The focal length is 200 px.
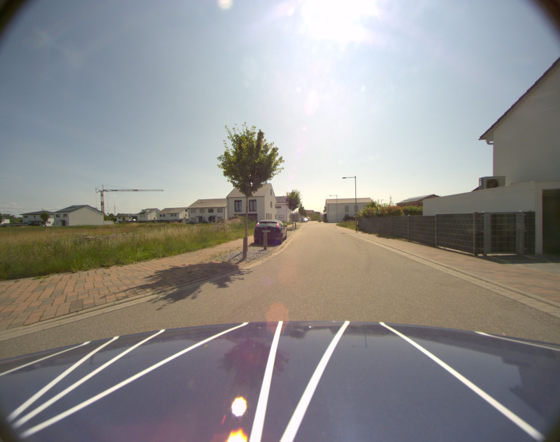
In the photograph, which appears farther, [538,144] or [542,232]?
[538,144]

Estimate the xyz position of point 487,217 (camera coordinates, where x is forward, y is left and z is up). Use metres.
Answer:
(6.56, -6.89, 0.19)

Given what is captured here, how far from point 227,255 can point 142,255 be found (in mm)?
3442

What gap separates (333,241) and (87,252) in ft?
40.6

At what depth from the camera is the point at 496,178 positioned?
35.1ft

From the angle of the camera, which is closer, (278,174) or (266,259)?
(266,259)

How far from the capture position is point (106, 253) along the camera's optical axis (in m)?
7.48

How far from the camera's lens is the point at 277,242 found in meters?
11.6

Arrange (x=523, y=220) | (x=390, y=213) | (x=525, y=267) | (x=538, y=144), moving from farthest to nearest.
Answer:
(x=390, y=213) → (x=538, y=144) → (x=523, y=220) → (x=525, y=267)

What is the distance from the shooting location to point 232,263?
7555 millimetres

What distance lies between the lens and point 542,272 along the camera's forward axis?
512 centimetres

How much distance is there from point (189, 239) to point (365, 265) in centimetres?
931

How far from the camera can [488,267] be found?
19.1 ft

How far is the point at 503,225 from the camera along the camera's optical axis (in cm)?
651

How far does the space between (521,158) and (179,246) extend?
57.0 ft

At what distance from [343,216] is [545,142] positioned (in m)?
54.8

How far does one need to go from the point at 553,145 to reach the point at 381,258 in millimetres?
8801

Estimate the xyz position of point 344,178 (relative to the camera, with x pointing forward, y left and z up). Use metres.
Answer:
(23.58, -7.61, 5.39)

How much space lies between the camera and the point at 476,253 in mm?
6631

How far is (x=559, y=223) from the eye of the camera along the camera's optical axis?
6.48 meters

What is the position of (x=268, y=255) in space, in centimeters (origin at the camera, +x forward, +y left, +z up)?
(899, 58, -147)

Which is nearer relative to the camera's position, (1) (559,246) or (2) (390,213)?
(1) (559,246)

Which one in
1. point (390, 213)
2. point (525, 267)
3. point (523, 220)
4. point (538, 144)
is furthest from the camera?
point (390, 213)
